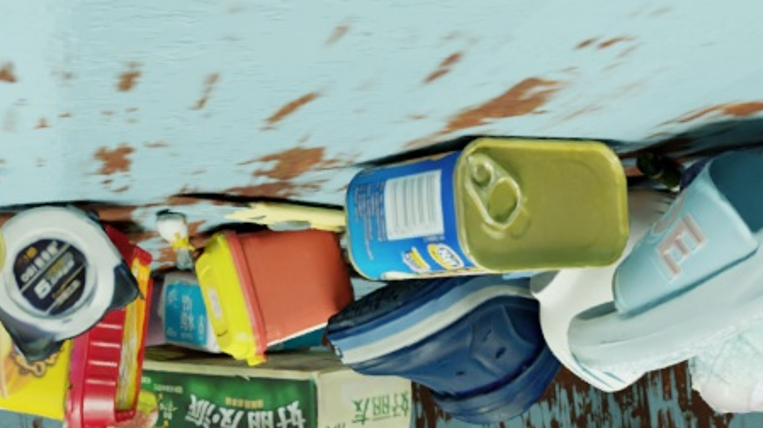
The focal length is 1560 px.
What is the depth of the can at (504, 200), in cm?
69.7
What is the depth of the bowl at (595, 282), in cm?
87.5
